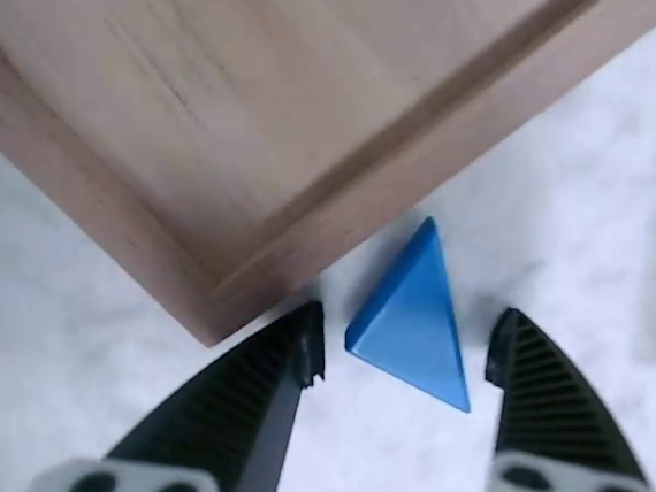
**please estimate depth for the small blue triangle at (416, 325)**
Depth: 11.8 centimetres.

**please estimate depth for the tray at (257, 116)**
Depth: 10.6 centimetres.

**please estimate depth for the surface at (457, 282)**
Depth: 12.5 centimetres.

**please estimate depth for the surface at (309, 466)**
Depth: 14.4 centimetres.

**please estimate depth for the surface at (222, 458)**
Depth: 8.2 centimetres.

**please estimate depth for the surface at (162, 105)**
Depth: 10.3 centimetres.

